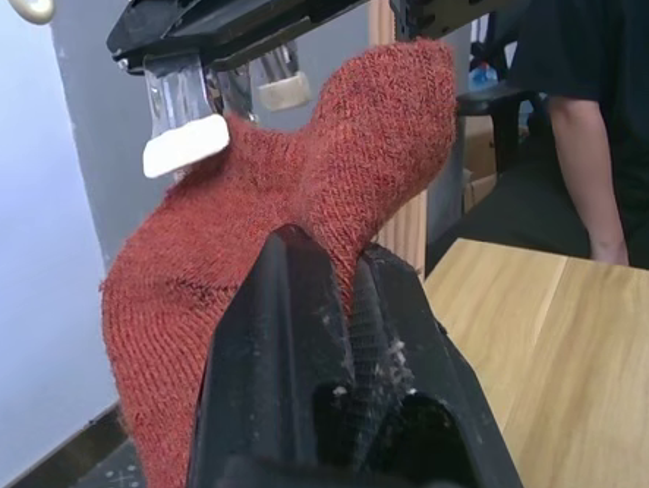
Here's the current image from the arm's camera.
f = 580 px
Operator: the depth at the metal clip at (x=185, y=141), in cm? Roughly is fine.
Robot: 13cm.
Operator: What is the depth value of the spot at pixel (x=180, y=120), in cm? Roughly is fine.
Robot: 13cm.
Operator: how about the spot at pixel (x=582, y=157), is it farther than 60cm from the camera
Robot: Yes.
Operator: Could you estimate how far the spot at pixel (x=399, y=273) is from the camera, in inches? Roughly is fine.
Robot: 3in.
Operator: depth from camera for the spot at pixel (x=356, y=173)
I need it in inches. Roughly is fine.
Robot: 4in.
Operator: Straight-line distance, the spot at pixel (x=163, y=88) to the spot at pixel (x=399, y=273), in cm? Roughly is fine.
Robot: 8cm.
